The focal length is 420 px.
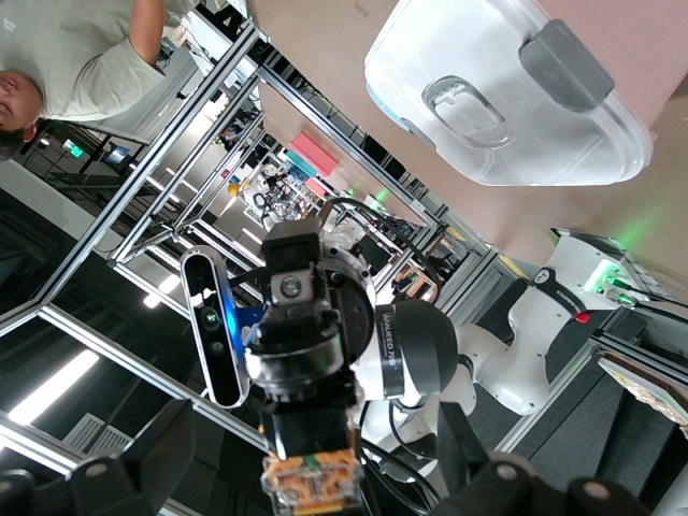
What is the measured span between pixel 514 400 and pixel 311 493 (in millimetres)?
696

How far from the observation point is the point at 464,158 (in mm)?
535

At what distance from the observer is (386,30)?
0.408 meters

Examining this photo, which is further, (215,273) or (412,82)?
(412,82)

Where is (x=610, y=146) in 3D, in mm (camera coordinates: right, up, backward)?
(199, 85, -311)

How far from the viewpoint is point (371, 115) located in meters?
1.255

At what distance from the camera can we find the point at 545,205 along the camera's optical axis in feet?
2.998

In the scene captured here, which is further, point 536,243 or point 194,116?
point 194,116

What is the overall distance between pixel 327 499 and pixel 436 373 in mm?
187

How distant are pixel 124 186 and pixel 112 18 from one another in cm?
58.2

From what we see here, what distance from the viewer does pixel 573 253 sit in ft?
2.949

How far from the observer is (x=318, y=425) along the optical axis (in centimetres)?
23.4

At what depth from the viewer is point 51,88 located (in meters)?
1.408

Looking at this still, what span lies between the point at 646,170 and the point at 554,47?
40.1cm

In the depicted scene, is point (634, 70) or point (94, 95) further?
point (94, 95)

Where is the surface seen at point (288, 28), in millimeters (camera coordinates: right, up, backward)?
(-154, 613, -1094)

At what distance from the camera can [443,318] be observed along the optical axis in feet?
1.329

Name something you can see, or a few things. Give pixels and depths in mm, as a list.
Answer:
- switch (313, 482): 232 mm
